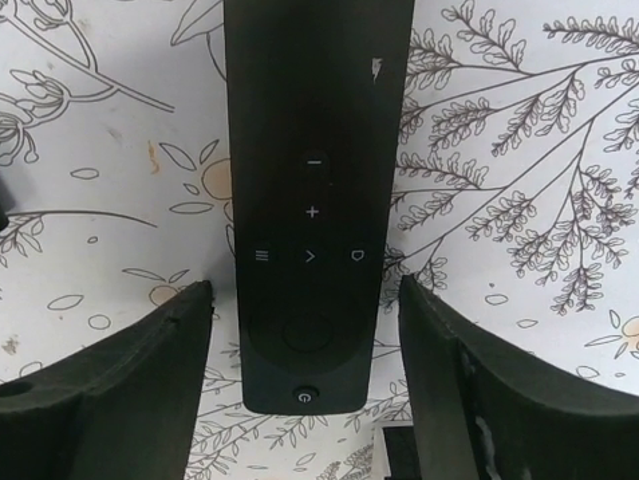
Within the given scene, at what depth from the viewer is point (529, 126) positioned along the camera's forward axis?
0.132m

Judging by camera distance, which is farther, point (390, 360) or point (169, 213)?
point (390, 360)

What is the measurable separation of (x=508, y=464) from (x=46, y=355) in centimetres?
14.3

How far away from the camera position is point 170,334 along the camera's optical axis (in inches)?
4.15

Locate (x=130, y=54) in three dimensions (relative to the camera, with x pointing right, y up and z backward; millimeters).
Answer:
(-43, 42, -117)

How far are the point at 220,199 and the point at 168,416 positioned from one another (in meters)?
0.056

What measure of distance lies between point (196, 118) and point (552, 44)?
0.086 meters

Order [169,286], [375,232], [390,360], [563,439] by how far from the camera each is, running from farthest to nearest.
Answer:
[390,360], [169,286], [375,232], [563,439]

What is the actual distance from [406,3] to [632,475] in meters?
0.088

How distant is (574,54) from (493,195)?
0.128ft

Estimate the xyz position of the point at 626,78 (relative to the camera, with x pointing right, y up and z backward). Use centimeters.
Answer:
(7.4, 3.9, -12.7)

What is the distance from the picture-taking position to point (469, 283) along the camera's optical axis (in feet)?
0.514

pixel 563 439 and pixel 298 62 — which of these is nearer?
pixel 563 439

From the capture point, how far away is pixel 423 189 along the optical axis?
13.9cm

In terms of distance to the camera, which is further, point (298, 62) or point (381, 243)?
point (381, 243)

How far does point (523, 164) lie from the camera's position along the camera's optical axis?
0.137m

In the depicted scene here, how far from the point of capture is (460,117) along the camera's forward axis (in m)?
0.129

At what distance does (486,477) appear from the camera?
0.254 feet

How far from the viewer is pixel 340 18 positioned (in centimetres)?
10.4

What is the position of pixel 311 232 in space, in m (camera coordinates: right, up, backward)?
(-0.002, 0.002, -0.128)

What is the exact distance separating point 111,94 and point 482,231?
10.3 centimetres

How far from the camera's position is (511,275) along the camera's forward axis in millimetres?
156

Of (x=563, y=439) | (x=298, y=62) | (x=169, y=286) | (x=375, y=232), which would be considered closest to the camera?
(x=563, y=439)
